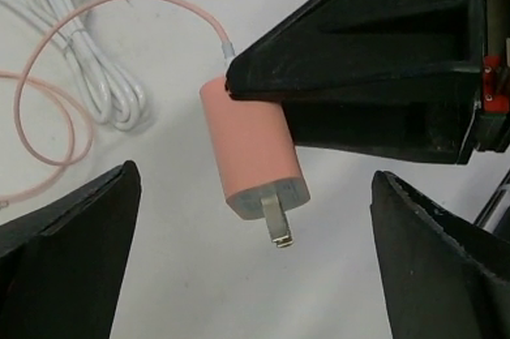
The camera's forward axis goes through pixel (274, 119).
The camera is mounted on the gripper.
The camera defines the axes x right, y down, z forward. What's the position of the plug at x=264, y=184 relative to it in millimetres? (-3, 20, 160)
